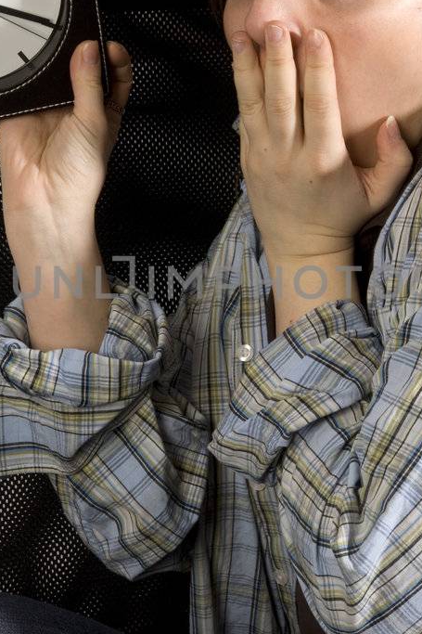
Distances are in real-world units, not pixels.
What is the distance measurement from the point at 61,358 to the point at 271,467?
18 cm

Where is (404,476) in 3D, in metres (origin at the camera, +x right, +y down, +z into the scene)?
(0.11, 0.09, 0.85)

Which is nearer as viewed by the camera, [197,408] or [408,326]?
[408,326]

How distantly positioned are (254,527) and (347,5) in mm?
394

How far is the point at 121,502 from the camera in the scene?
1.08m

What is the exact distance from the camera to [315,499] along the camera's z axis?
0.89 metres

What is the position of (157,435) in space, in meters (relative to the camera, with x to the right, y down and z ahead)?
(-0.04, 0.09, 1.08)

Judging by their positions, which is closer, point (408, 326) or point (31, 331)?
point (408, 326)

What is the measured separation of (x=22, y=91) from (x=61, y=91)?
28 mm

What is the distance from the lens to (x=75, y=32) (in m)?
1.03

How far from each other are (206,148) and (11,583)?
0.37 metres

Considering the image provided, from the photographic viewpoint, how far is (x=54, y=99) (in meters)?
1.04

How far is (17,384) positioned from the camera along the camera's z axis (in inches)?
41.7

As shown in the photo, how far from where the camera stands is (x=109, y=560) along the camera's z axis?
111 centimetres

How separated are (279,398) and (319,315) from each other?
0.06 metres

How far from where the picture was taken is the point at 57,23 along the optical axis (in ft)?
3.34

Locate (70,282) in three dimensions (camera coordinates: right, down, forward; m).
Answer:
(-0.10, -0.02, 1.06)

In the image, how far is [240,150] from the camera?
112cm

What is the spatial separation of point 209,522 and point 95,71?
1.16 ft

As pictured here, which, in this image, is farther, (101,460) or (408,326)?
(101,460)

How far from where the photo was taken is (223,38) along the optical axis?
1.15 meters
